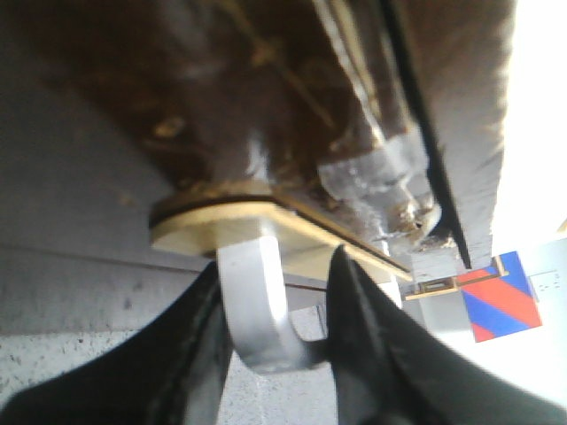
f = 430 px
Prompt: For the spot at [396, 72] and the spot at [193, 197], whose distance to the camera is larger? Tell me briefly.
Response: the spot at [193, 197]

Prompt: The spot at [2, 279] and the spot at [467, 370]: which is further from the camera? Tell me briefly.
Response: The spot at [2, 279] lies farther out.

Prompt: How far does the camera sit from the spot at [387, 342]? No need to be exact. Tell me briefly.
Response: 3 inches from the camera.

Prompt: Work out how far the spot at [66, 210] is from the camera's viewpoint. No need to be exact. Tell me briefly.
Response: Maybe 3 inches.

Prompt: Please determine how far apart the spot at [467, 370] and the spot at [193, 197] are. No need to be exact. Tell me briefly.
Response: 2 inches

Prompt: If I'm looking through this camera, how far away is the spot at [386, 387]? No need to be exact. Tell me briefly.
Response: I'd estimate 3 inches.

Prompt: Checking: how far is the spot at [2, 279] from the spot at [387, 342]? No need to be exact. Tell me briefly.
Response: ~4 inches

